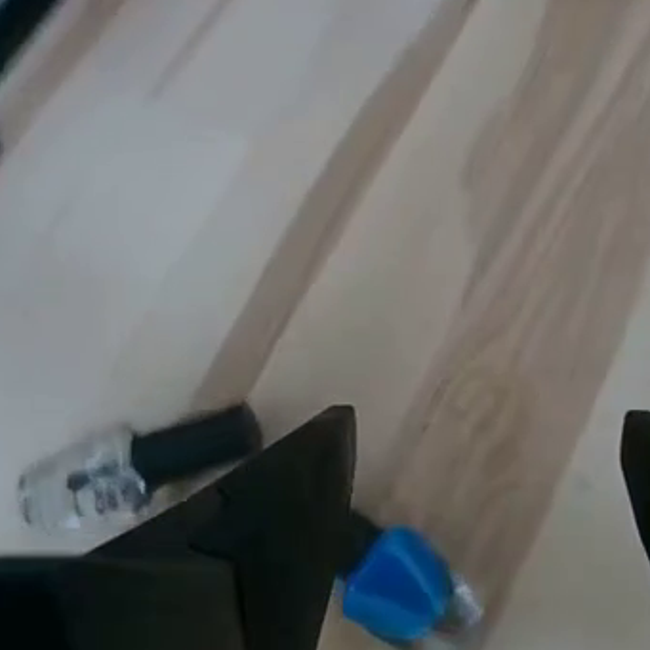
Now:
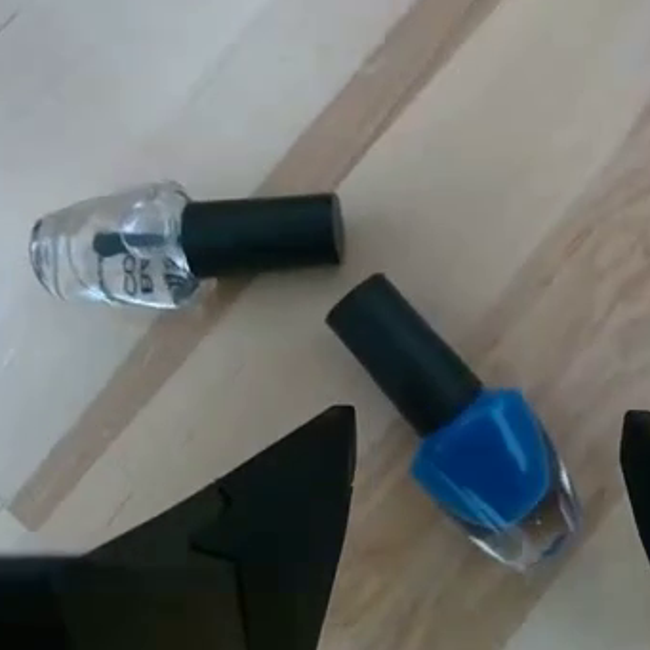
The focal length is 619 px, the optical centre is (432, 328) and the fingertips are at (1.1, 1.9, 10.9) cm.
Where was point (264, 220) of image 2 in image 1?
[194, 439]
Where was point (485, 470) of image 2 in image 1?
[397, 596]
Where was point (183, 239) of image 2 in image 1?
[135, 463]
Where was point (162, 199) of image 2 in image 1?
[116, 437]
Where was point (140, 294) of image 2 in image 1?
[107, 510]
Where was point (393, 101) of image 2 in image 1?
[281, 316]
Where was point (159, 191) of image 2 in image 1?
[113, 433]
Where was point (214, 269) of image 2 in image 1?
[163, 479]
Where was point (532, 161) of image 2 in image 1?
[395, 336]
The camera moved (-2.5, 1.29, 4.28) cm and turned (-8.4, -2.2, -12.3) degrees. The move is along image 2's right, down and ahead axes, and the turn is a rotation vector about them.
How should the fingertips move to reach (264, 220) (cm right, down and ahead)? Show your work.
Match in image 1: (194, 439)
Lens distortion: small
With the camera's turn undone = (194, 439) rotated by (8.4, 2.2, 12.3) degrees = (215, 298)
Shift in y = 298 - 220 = 78 px
Pixels from centre = 298 - 328 = -30 px
Depth = (focal length * move down - pixels from centre * move ahead) / shift = (619 * 1.29 - (-30) * 4.28) / 78 = (798.51 - (-128.4)) / 78 = 926.91 / 78 = 11.9 cm
Right of the camera = (x - centre x) * depth / focal length = (264 - 432) * 11.9 / 619 = -3.2 cm
Down from the camera = (y - centre y) * depth / focal length = (220 - 328) * 11.9 / 619 = -2.1 cm
From the fingertips = (right, down, depth) - fingertips = (-3.2, -2.1, 11.9) - (1.1, 1.9, 10.9) = (-4.3, -4.0, 1.0) cm
Between the fingers? no
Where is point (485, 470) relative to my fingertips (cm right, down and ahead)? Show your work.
Match in image 1: (397, 596)
Lens distortion: small
With the camera's turn undone = (397, 596) rotated by (8.4, 2.2, 12.3) degrees = (378, 484)
Shift in x = 378 - 485 = -107 px
Pixels from centre = 378 - 432 = -54 px
Depth = (focal length * move right - pixels from centre * move ahead) / shift = (619 * (-2.5) - (-54) * 4.28) / (-107) = (-1547.5 - (-231.12)) / (-107) = -1316.38 / (-107) = 12.3 cm
Right of the camera = (x - centre x) * depth / focal length = (485 - 432) * 12.3 / 619 = 1.1 cm
Down from the camera = (y - centre y) * depth / focal length = (470 - 328) * 12.3 / 619 = 2.8 cm
From the fingertips = (right, down, depth) - fingertips = (1.1, 2.8, 12.3) - (1.1, 1.9, 10.9) = (0.0, 0.9, 1.4) cm
Between the fingers? maybe
